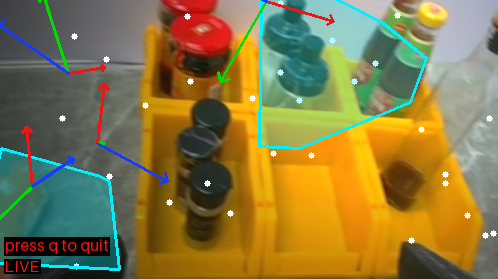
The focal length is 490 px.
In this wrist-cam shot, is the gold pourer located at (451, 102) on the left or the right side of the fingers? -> Right.
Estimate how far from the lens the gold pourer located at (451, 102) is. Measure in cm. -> Around 48.5 centimetres.
